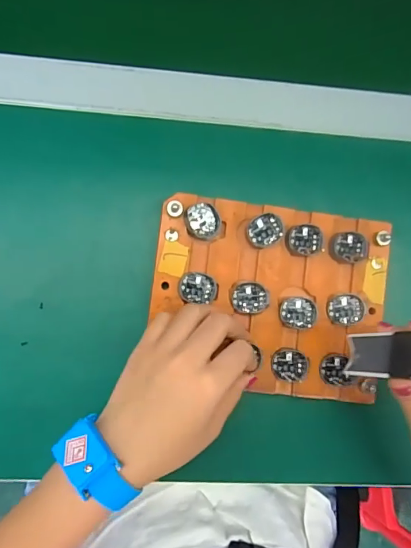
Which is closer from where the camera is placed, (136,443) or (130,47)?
(136,443)

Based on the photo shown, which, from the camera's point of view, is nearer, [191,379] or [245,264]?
[191,379]

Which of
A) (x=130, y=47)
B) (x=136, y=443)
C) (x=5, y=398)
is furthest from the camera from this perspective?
(x=130, y=47)

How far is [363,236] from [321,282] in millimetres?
51

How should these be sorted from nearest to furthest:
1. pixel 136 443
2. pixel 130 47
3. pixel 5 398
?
pixel 136 443
pixel 5 398
pixel 130 47

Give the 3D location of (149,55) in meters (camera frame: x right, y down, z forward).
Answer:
(-0.111, -0.434, 0.850)

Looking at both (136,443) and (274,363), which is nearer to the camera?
(136,443)

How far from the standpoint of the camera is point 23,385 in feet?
1.107

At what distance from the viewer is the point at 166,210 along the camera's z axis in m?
0.337

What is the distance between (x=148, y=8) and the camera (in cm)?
80.6

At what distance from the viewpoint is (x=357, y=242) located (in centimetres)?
34.8

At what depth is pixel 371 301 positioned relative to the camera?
35.1cm

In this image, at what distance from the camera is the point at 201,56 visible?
87.4 centimetres

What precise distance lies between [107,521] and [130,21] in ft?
2.673

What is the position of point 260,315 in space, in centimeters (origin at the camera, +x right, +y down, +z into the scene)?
(4.4, 3.3, 34.3)

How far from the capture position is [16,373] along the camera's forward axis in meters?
0.338

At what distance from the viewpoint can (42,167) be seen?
351 mm

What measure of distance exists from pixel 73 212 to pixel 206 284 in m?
0.125

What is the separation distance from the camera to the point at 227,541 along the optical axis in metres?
0.327

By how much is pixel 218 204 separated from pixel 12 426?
23.8cm

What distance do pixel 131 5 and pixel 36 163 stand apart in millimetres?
599

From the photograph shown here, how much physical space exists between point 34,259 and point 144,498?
21.8cm

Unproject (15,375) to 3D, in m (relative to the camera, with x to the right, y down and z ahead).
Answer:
(-0.150, 0.080, 0.338)
